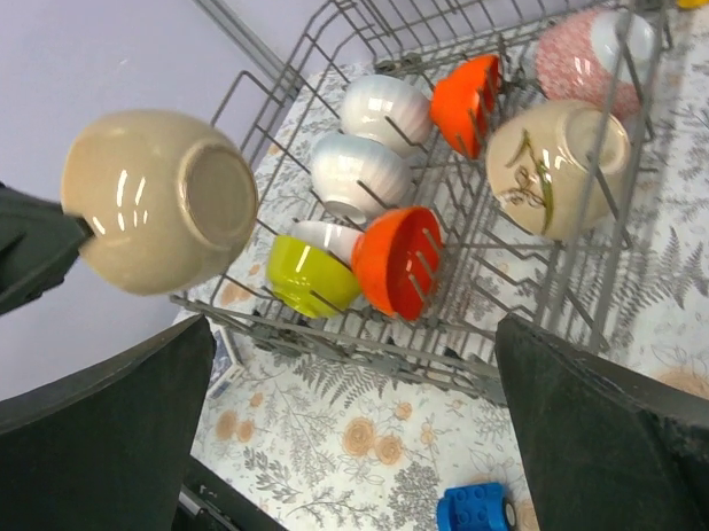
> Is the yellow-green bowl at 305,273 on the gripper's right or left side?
left
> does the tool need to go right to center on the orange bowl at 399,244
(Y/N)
Y
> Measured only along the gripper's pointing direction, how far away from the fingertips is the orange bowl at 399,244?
21.9 cm
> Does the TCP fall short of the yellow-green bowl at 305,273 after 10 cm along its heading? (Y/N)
Y
